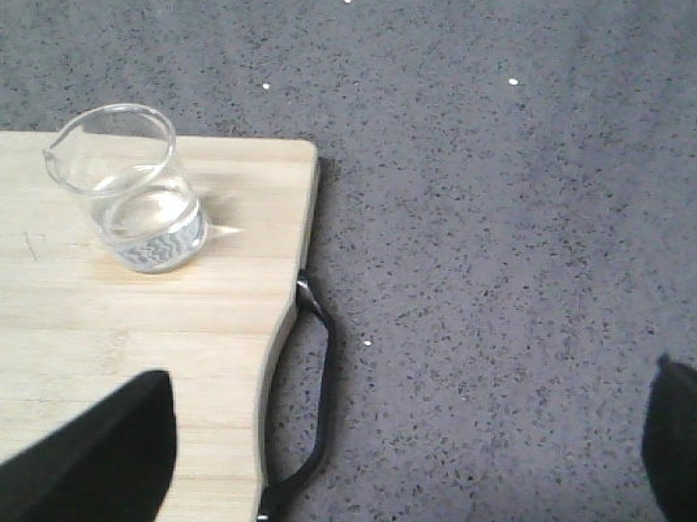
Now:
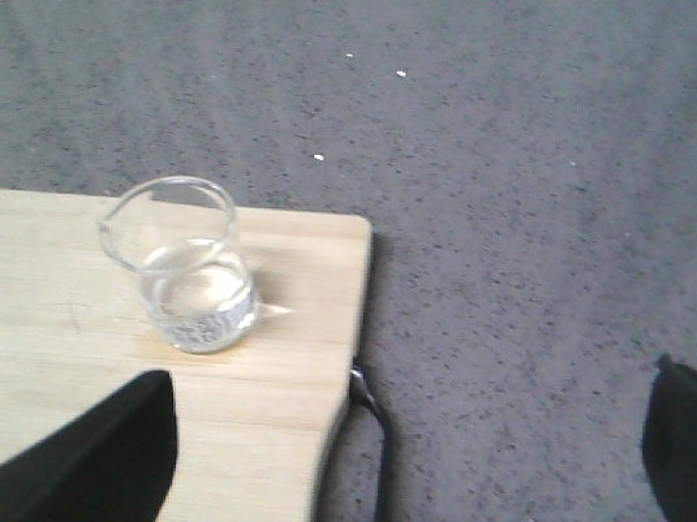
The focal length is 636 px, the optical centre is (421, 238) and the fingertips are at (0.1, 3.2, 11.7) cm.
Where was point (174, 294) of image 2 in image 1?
[124, 219]
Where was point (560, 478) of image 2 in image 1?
[490, 361]
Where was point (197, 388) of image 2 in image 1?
[152, 304]
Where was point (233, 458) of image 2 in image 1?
[189, 362]
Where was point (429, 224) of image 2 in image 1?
[374, 145]
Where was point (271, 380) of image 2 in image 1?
[222, 293]
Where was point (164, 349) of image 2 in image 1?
[120, 271]
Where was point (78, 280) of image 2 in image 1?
[33, 212]
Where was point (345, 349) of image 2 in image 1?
[292, 262]
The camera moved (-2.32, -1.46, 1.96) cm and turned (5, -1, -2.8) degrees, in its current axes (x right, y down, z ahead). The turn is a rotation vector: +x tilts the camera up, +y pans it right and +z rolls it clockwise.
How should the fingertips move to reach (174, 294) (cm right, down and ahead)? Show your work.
Match in image 1: (124, 219)
Lens distortion: small
Without the rotation = (124, 219) rotated by (-5, 1, 2.8) degrees = (137, 260)
Disparity in x = 137 − 174 = -37 px
Pixels from centre = 137 − 421 = -284 px
Depth = (focal length × move right − pixels from centre × move ahead) ÷ disparity = (636 × (-2.32) − (-284) × 1.96) ÷ (-37) = (-1475.52 − (-556.64)) ÷ (-37) = -918.88 ÷ (-37) = 24.8 cm
Right of the camera = (x − centre x) × depth ÷ focal length = (174 − 421) × 24.8 ÷ 636 = -9.6 cm
Down from the camera = (y − centre y) × depth ÷ focal length = (294 − 238) × 24.8 ÷ 636 = 2.2 cm
Offset = (right, down, depth) − fingertips = (-9.6, 2.2, 24.8) − (0.1, 3.2, 11.7) = (-9.7, -1.0, 13.1) cm
Would the fingertips close on that exact spot? no
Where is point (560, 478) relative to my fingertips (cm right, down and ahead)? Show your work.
Match in image 1: (490, 361)
Lens distortion: small
Without the rotation = (490, 361) rotated by (-5, 1, 2.8) degrees = (495, 424)
Disparity in x = 495 − 560 = -65 px
Pixels from centre = 495 − 421 = 74 px
Depth = (focal length × move right − pixels from centre × move ahead) ÷ disparity = (636 × (-2.32) − 74 × 1.96) ÷ (-65) = (-1475.52 − 145.04) ÷ (-65) = -1620.56 ÷ (-65) = 24.9 cm
Right of the camera = (x − centre x) × depth ÷ focal length = (560 − 421) × 24.9 ÷ 636 = 5.4 cm
Down from the camera = (y − centre y) × depth ÷ focal length = (478 − 238) × 24.9 ÷ 636 = 9.4 cm
Offset = (right, down, depth) − fingertips = (5.4, 9.4, 24.9) − (0.1, 3.2, 11.7) = (5.3, 6.2, 13.2) cm
Would the fingertips close on that exact spot? no
